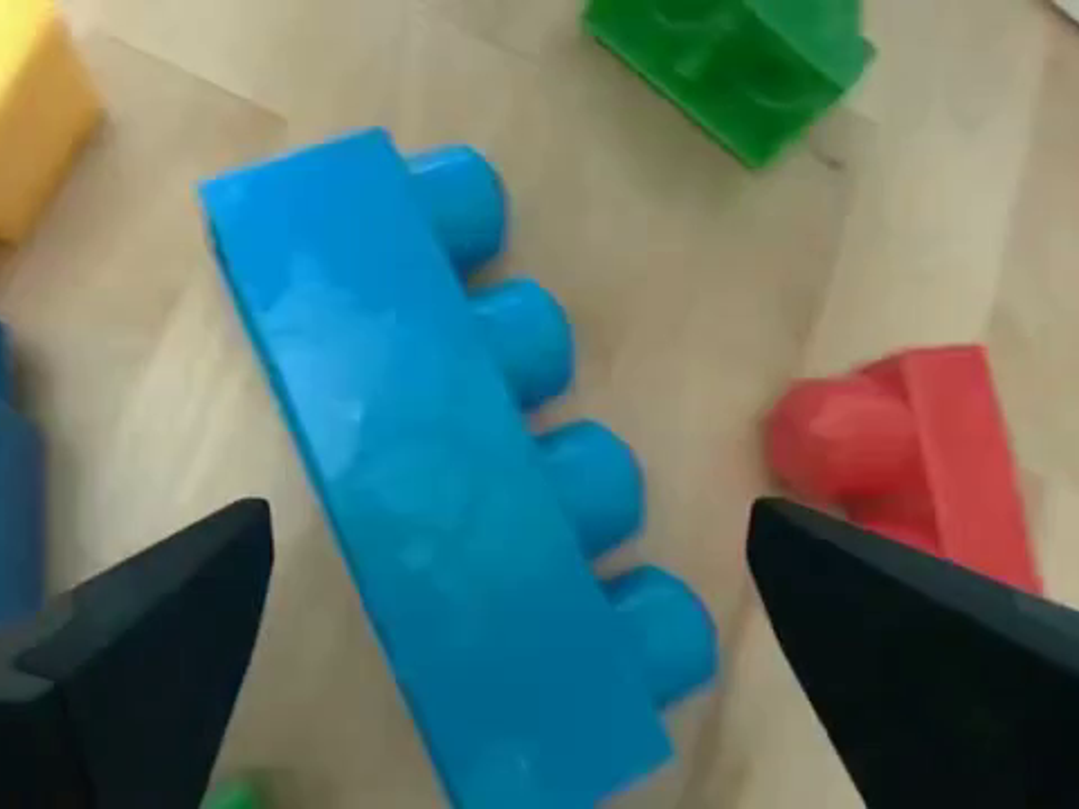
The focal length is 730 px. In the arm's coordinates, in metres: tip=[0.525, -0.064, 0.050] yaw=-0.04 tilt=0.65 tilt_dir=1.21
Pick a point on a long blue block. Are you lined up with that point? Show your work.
Long blue block: pixel (443, 450)
Going straight down, the gripper lands at: (474, 547)
Gap right in the picture: about -0.006 m
Gap up in the picture: about 0.017 m
Picture right, in the arm's axes = (cos(yaw), sin(yaw)) = (cos(-0.04), sin(-0.04)) = (0.999, -0.040)
Picture up, in the arm's axes = (-sin(yaw), cos(yaw)) = (0.040, 0.999)
Move = gap right * picture right + gap up * picture up = -0.006 * (0.999, -0.040) + 0.017 * (0.040, 0.999) = (-0.005, 0.017) m
New position = tip + move = (0.525, -0.064) + (-0.005, 0.017) = (0.520, -0.047) m
Length of the move = sqrt((-0.005)^2 + 0.017^2) = 0.018 m
Lined up (within 0.02 m)? 0.018 < 0.02, so yes
